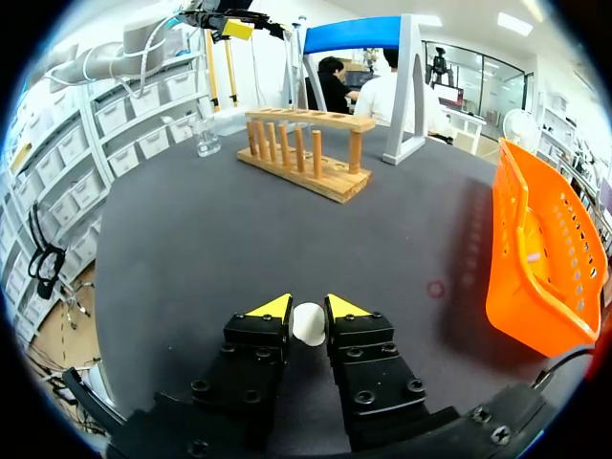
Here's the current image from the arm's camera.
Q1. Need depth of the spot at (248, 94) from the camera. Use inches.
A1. 84.3

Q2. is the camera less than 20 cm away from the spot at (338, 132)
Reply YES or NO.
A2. NO

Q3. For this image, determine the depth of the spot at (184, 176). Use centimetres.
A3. 33.5

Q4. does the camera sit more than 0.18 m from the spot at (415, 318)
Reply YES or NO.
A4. NO

